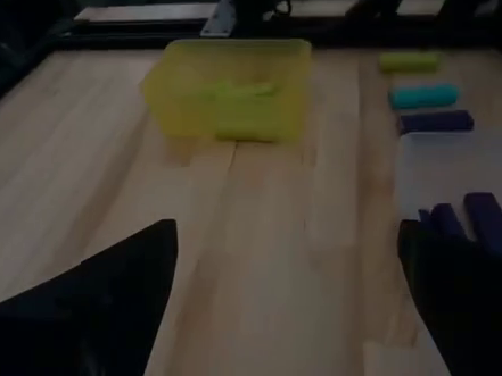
- Depth check: which is nearer the camera, the yellow bin at (197, 101) or the dark purple block at (490, 224)?
- That's the dark purple block.
- Tell me the width of the yellow bin at (197, 101) in the real world. Give it in cm.
- 18.6 centimeters, roughly.
- Distance of the yellow-green block at (396, 61) from the lens? Give it in cm.
- Around 49.8 centimeters.
- How long would a straight line from the yellow bin at (197, 101) to the yellow-green block at (396, 61) be? Give it in cm.
- Straight line: 28.0 centimeters.
